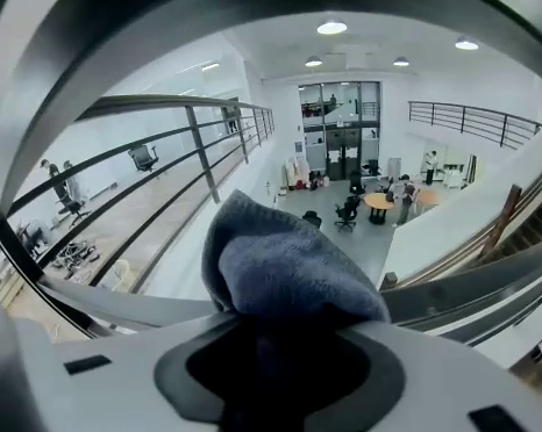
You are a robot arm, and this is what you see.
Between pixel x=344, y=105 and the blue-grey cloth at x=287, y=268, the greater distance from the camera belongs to pixel x=344, y=105.
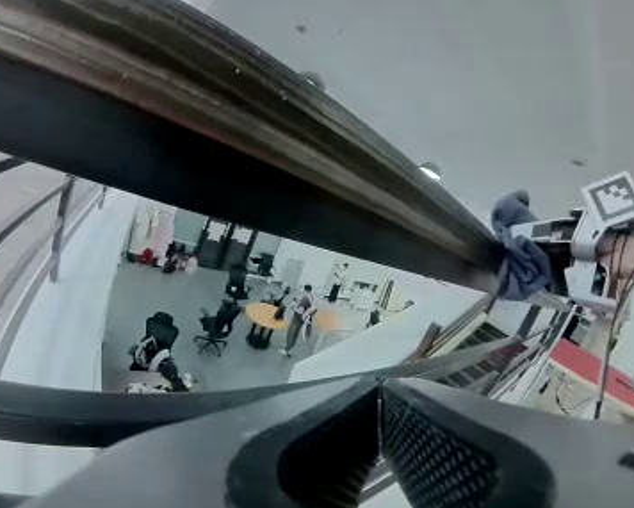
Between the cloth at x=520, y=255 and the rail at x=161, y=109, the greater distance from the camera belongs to the cloth.
